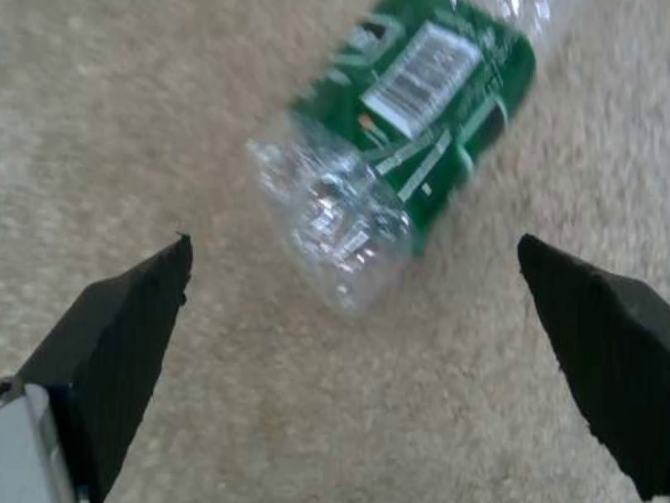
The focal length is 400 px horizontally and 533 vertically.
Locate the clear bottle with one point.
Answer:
(399, 146)

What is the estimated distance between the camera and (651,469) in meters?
0.080

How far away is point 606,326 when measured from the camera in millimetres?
91

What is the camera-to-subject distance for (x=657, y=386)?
0.079m

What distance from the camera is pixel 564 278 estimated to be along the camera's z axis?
0.106 meters

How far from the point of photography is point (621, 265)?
17.9 centimetres

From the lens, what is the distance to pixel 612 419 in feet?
0.296

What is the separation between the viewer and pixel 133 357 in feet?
0.291

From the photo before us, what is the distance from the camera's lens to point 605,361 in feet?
0.302
